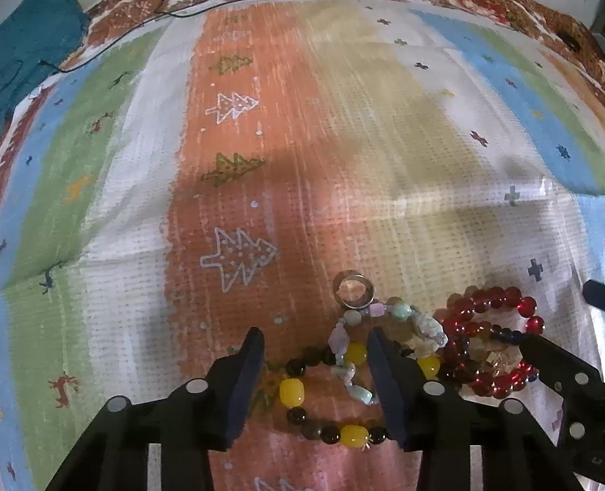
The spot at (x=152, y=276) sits 141 millimeters from the camera.
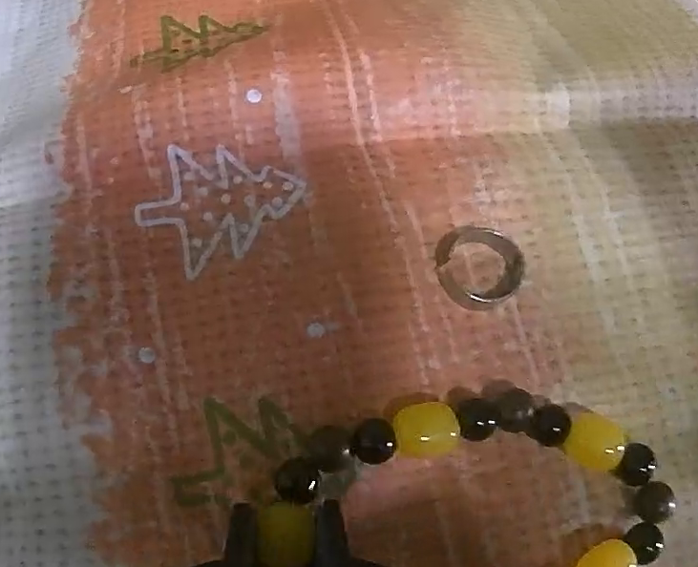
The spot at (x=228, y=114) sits 150 millimeters from the camera.
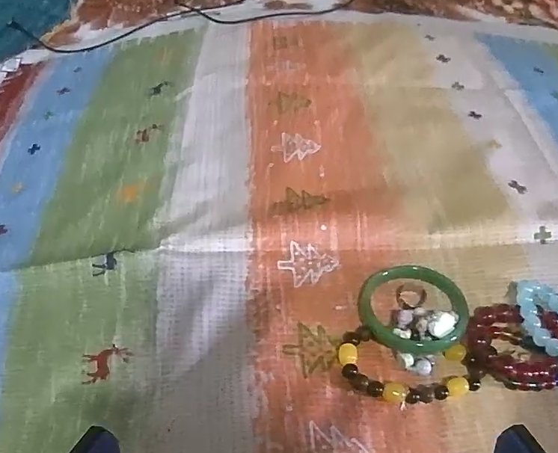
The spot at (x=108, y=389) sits 260 millimeters from the camera.
